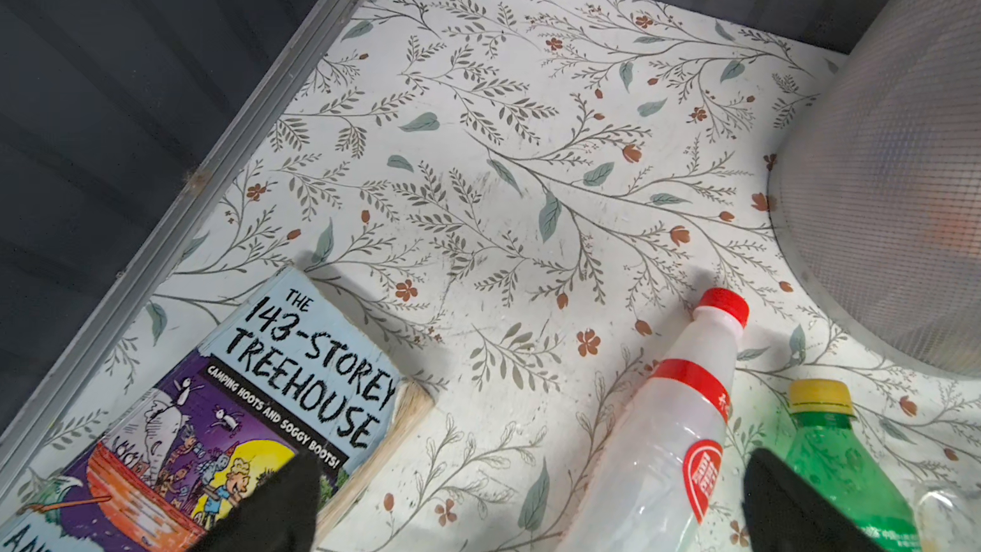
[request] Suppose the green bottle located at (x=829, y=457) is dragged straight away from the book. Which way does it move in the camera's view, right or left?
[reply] right
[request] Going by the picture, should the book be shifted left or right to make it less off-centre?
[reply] right
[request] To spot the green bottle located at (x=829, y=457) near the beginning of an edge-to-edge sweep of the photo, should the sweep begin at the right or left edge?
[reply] right
